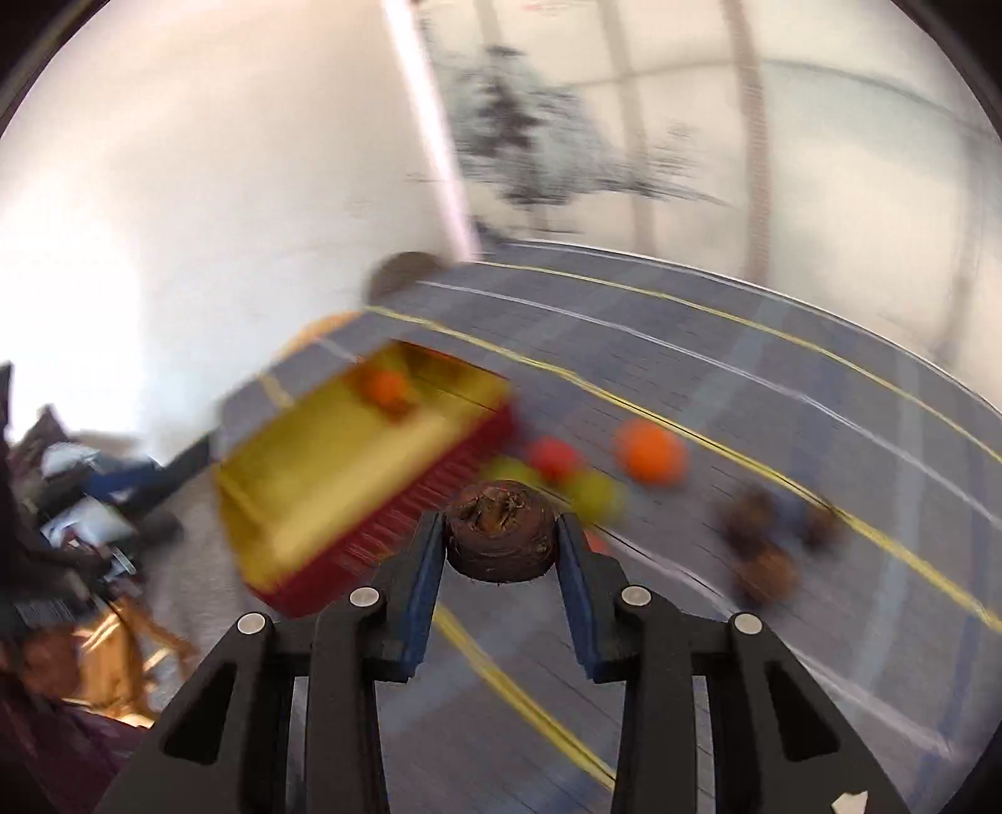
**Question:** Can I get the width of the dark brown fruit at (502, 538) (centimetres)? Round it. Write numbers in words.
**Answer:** Three centimetres

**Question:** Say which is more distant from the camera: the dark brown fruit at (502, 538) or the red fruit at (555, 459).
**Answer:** The red fruit

